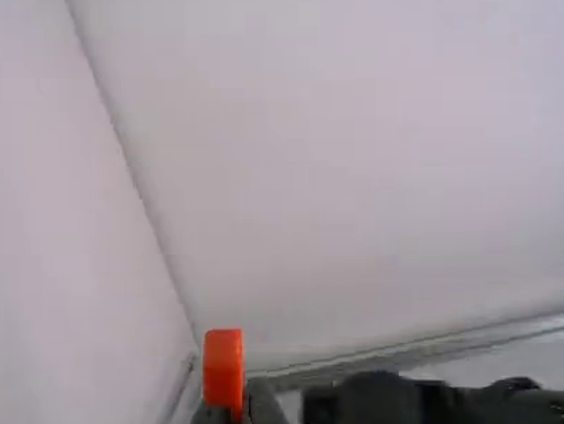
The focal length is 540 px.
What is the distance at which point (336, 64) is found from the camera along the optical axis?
2.835 feet

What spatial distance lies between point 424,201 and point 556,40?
304mm

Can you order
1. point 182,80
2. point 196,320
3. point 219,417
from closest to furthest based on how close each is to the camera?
point 219,417
point 182,80
point 196,320

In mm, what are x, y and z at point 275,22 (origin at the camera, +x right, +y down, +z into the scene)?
(-11, -299, 854)

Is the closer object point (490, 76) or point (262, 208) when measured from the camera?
point (490, 76)

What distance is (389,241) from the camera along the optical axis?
0.944 meters

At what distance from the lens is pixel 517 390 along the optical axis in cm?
30.1

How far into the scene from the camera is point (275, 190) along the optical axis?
3.071 feet

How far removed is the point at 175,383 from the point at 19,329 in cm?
38.7

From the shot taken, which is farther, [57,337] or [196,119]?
[196,119]

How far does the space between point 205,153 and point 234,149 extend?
5.2cm

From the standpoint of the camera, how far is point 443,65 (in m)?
0.851

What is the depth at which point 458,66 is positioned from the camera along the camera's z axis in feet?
2.787

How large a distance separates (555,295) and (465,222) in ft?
0.663

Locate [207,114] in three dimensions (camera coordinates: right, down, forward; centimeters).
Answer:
(-12.9, -16.5, 91.0)

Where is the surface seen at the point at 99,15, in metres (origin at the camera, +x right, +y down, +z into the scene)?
(-0.306, -0.329, 0.878)

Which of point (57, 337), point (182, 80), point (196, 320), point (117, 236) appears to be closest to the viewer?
point (57, 337)

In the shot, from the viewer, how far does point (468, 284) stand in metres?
0.955

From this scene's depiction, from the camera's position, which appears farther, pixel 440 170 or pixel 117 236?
pixel 440 170

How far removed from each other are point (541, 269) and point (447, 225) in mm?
174

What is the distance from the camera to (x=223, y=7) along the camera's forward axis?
0.854m

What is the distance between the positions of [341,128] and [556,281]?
445mm

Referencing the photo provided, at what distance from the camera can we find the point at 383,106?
34.53 inches
